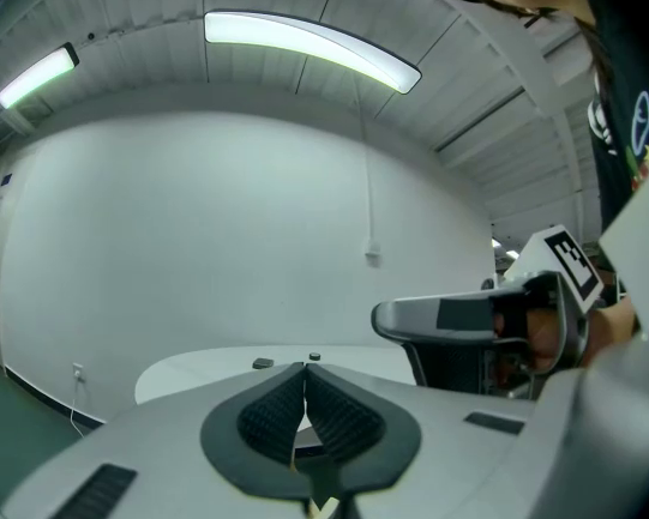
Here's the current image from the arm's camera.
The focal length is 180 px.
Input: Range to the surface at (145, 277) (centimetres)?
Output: 69.1 centimetres or so.
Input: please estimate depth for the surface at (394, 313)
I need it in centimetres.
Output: Roughly 12.9 centimetres from the viewpoint.
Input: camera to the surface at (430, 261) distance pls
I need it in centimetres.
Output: 141.0 centimetres.
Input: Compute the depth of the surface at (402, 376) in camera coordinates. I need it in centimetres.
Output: I'd estimate 57.4 centimetres.
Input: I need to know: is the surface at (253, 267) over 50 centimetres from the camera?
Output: Yes
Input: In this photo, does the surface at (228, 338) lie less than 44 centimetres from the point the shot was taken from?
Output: No
